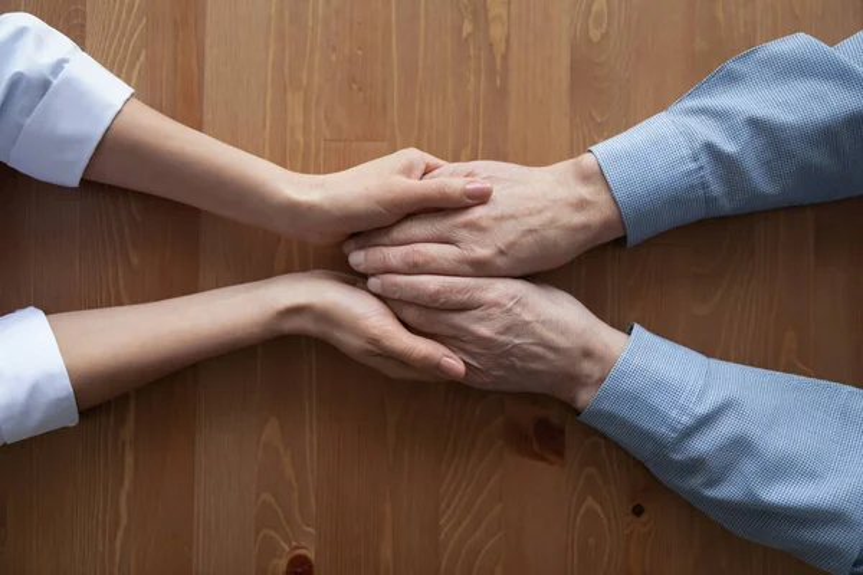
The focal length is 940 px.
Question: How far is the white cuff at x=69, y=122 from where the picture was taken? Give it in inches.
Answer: 29.3 in

